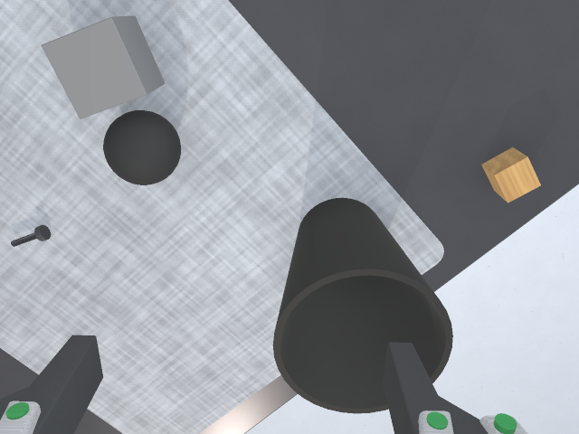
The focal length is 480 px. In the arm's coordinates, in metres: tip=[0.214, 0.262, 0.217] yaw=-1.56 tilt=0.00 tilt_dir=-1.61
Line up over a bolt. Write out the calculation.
Bolt: pixel (38, 234)
Spot straight below the gripper: (268, 178)
Gap right in the image ~ -0.139 m
Gap up in the image ~ -0.035 m
Image right, in the arm's axes = (cos(yaw), sin(yaw)) = (cos(-1.56), sin(-1.56)) = (0.011, -1.000)
Image up, in the arm's axes = (-sin(yaw), cos(yaw)) = (1.000, 0.011)
Move = gap right * image right + gap up * image up = -0.139 * (0.011, -1.000) + (-0.035) * (1.000, 0.011) = (-0.037, 0.139) m
Target = tip + move = (0.214, 0.262) + (-0.037, 0.139) = (0.177, 0.401) m
Distance to move = sqrt((-0.037)**2 + 0.139**2) = 0.144 m
Already lined up (within 0.02 m)? 0.144 >= 0.02, so no
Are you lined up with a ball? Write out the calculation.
Ball: pixel (142, 147)
Spot straight below the gripper: (268, 178)
Gap right in the image ~ -0.061 m
Gap up in the image ~ 0.029 m
Image right, in the arm's axes = (cos(yaw), sin(yaw)) = (cos(-1.56), sin(-1.56)) = (0.011, -1.000)
Image up, in the arm's axes = (-sin(yaw), cos(yaw)) = (1.000, 0.011)
Move = gap right * image right + gap up * image up = -0.061 * (0.011, -1.000) + 0.029 * (1.000, 0.011) = (0.028, 0.061) m
Target = tip + move = (0.214, 0.262) + (0.028, 0.061) = (0.242, 0.323) m
Distance to move = sqrt(0.028**2 + 0.061**2) = 0.067 m
Lined up (within 0.02 m)? 0.067 >= 0.02, so no
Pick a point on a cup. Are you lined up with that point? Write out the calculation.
Cup: pixel (353, 310)
Spot straight below the gripper: (268, 178)
Gap right in the image ~ 0.050 m
Gap up in the image ~ -0.065 m
Image right, in the arm's axes = (cos(yaw), sin(yaw)) = (cos(-1.56), sin(-1.56)) = (0.011, -1.000)
Image up, in the arm's axes = (-sin(yaw), cos(yaw)) = (1.000, 0.011)
Move = gap right * image right + gap up * image up = 0.050 * (0.011, -1.000) + (-0.065) * (1.000, 0.011) = (-0.064, -0.051) m
Target = tip + move = (0.214, 0.262) + (-0.064, -0.051) = (0.150, 0.211) m
Distance to move = sqrt((-0.064)**2 + (-0.051)**2) = 0.082 m
Lined up (within 0.02 m)? 0.082 >= 0.02, so no
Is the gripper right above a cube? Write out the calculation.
Cube: pixel (104, 64)
Spot straight below the gripper: (268, 178)
Gap right in the image ~ -0.075 m
Gap up in the image ~ 0.068 m
Image right, in the arm's axes = (cos(yaw), sin(yaw)) = (cos(-1.56), sin(-1.56)) = (0.011, -1.000)
Image up, in the arm's axes = (-sin(yaw), cos(yaw)) = (1.000, 0.011)
Move = gap right * image right + gap up * image up = -0.075 * (0.011, -1.000) + 0.068 * (1.000, 0.011) = (0.067, 0.076) m
Target = tip + move = (0.214, 0.262) + (0.067, 0.076) = (0.281, 0.338) m
Distance to move = sqrt(0.067**2 + 0.076**2) = 0.101 m
Lined up (within 0.02 m)? 0.101 >= 0.02, so no
